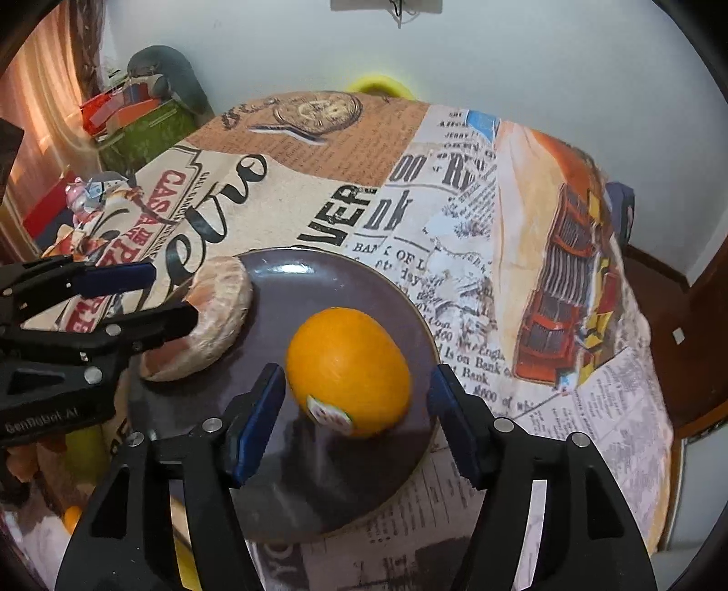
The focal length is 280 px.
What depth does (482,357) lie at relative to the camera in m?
0.162

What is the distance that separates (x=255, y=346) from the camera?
0.168 m

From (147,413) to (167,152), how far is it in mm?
356

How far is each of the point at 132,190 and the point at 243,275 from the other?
0.260 meters

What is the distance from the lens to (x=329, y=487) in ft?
0.377

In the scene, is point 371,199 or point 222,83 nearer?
point 371,199

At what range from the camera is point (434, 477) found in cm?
12.3

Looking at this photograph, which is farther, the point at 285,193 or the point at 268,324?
the point at 285,193

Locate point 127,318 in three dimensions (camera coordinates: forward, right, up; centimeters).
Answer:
(8.9, -9.6, -0.7)

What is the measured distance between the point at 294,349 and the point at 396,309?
0.250 ft

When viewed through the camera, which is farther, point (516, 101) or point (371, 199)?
point (516, 101)

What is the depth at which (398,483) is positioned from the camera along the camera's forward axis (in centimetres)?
11.2

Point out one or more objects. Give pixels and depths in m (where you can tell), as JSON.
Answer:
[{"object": "dark brown plate", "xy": [282, 490], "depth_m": 0.113}, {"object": "grey cushion", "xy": [159, 68]}, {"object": "peeled pink pomelo segment", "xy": [218, 313], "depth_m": 0.155}, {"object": "whole orange", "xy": [347, 371], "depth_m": 0.111}]

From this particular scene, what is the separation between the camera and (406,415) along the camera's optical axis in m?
0.138

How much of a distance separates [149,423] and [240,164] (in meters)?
0.290

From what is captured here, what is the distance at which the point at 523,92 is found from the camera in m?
0.685

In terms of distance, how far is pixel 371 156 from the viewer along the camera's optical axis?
0.299 m

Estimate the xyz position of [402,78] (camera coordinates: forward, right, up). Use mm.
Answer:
(812, 179, 849)
